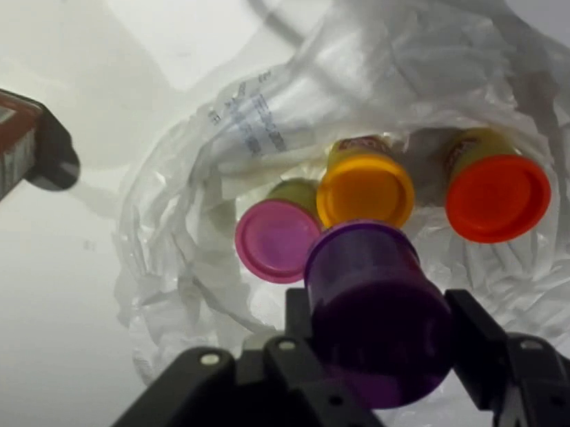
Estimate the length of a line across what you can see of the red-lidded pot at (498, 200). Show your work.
Actual size: about 5.0 cm
Edge pixels: (457, 234), (521, 154)
Size in the image = sqrt((521 - 457)^2 + (234 - 154)^2) = 102 px
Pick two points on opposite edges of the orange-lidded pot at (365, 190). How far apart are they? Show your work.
Actual size: about 4.8 cm
Edge pixels: (319, 185), (413, 185)
Size in the image = 413 - 319 = 94 px
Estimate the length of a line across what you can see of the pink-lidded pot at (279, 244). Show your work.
Actual size: about 6.2 cm
Edge pixels: (258, 276), (301, 178)
Size in the image = sqrt((301 - 258)^2 + (276 - 178)^2) = 107 px
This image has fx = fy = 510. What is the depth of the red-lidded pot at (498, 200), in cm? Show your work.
Depth = focal length * actual size / size in the image = 510 * 5.0 / 102 = 25.0 cm
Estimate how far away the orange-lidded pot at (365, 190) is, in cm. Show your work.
Depth = focal length * actual size / size in the image = 510 * 4.8 / 94 = 26.0 cm
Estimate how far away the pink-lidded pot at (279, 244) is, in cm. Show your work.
Depth = focal length * actual size / size in the image = 510 * 6.2 / 107 = 29.6 cm
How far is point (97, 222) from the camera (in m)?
0.358
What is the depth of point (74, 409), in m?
0.500
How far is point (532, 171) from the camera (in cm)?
25.0
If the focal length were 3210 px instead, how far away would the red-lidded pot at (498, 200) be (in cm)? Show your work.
Depth = focal length * actual size / size in the image = 3210 * 5.0 / 102 = 157.4 cm
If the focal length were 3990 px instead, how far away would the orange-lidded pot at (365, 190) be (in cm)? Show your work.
Depth = focal length * actual size / size in the image = 3990 * 4.8 / 94 = 203.7 cm
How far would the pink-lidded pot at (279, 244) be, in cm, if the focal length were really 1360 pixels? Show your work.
Depth = focal length * actual size / size in the image = 1360 * 6.2 / 107 = 78.8 cm
